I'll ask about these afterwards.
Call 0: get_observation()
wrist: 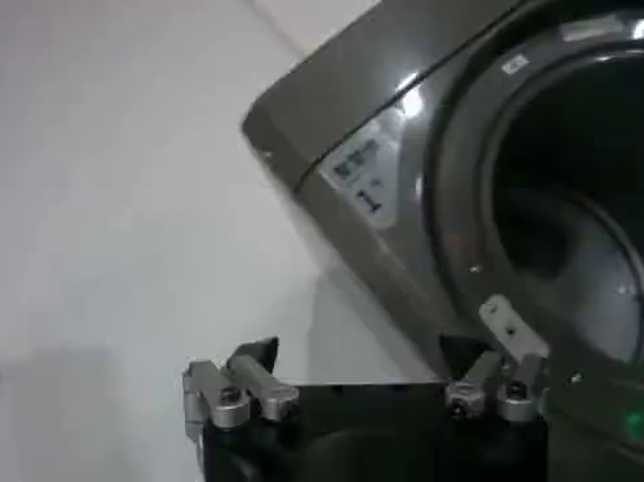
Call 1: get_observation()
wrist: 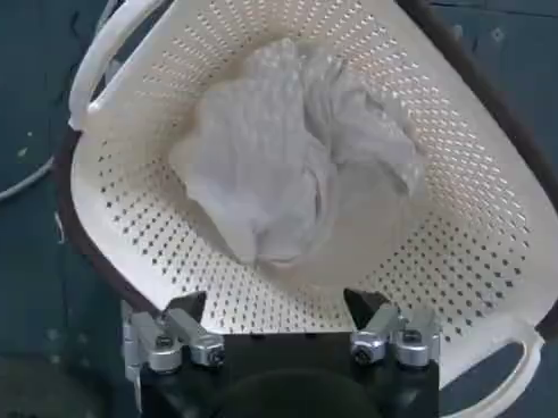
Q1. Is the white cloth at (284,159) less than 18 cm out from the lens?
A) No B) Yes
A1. A

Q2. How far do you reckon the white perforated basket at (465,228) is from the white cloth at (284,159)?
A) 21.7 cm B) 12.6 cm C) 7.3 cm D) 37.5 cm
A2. A

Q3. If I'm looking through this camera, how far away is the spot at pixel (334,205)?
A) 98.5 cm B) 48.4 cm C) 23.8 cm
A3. B

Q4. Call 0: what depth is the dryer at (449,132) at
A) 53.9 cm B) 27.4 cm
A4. A

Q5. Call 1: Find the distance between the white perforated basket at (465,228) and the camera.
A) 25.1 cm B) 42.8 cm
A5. B

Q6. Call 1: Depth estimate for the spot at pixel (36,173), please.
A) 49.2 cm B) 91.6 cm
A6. A

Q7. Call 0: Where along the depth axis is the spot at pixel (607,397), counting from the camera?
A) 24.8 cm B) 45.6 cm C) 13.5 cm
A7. B

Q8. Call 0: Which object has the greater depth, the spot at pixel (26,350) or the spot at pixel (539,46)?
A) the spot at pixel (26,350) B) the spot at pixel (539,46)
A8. A

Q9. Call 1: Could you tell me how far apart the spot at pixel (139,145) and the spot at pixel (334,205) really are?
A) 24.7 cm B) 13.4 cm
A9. A

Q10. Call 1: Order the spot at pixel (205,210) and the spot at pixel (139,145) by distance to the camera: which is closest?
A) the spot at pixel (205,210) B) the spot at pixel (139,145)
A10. B

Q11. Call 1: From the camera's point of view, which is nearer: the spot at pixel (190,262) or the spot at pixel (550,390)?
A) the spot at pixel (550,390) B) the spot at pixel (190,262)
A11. B

